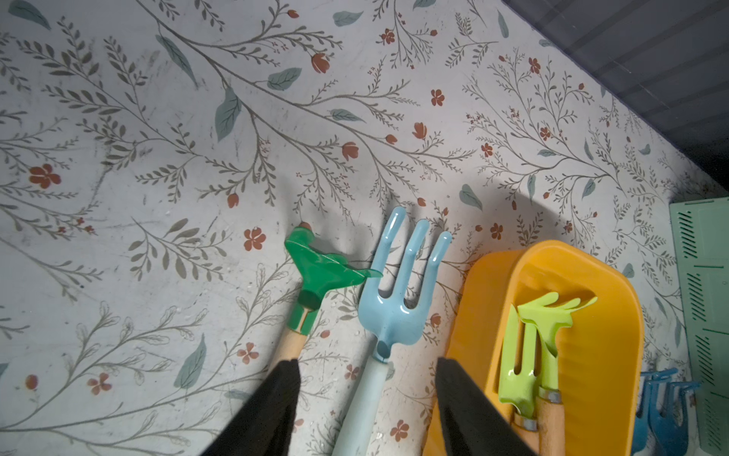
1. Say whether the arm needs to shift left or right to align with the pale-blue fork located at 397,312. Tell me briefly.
My answer: right.
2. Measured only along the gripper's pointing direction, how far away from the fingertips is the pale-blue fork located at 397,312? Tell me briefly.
The pale-blue fork located at 397,312: 10.4 cm.
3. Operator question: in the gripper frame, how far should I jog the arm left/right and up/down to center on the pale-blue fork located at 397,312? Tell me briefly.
Move 2.9 cm to the right and 7.3 cm down.
